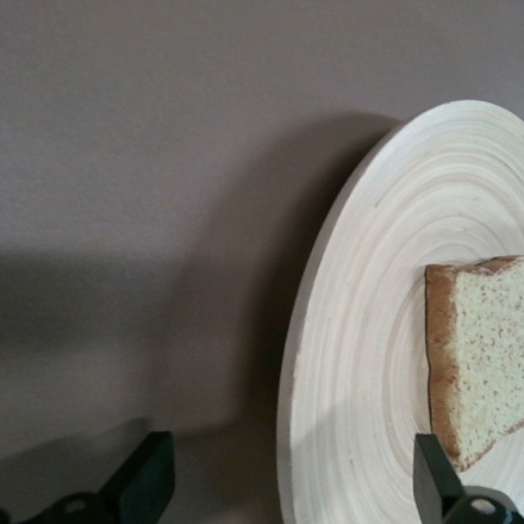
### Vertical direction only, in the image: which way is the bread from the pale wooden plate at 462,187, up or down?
down

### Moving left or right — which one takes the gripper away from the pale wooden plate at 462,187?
left

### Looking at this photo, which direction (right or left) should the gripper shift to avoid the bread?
left

